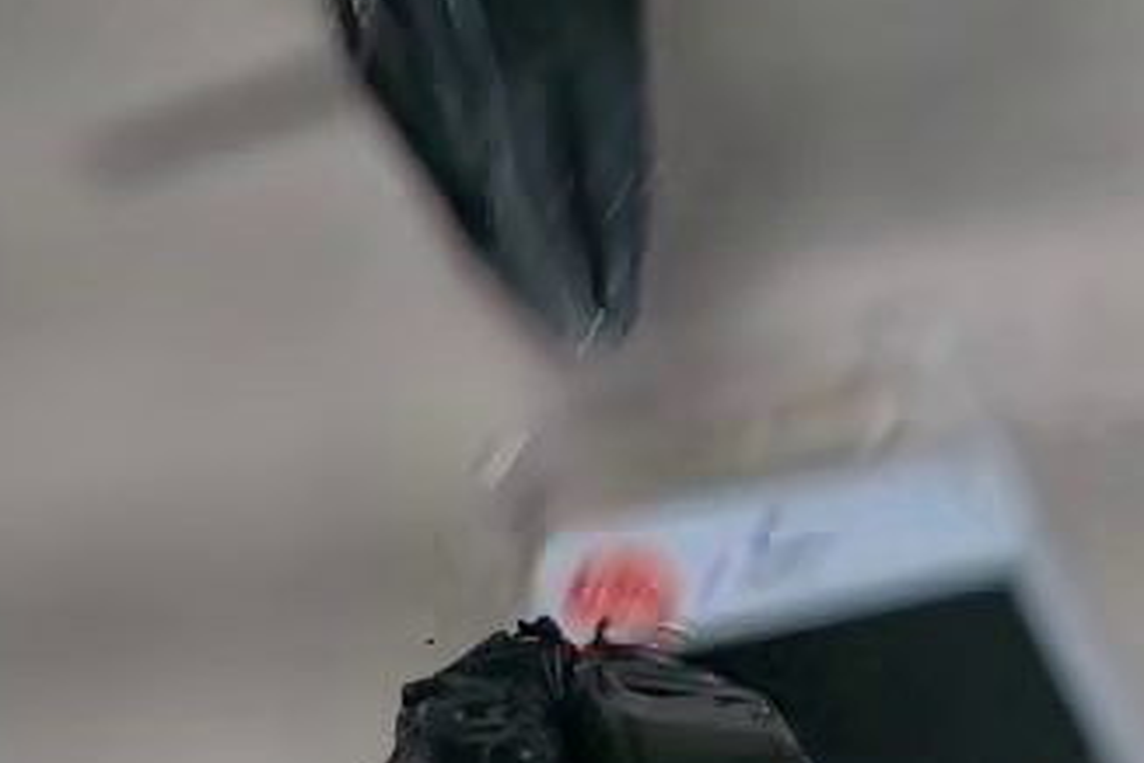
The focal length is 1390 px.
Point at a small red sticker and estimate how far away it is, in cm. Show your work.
Position in the image: (624, 589)
Endpoints: (565, 591), (680, 591)
Apparent span = 680 - 565 = 115 px
Physical span ≈ 1.3 cm
Distance = focal length * physical span / apparent span = 1390 * 1.3 / 115 = 15.7 cm
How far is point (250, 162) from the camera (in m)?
0.190
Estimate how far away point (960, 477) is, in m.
0.161
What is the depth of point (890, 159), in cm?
17.8
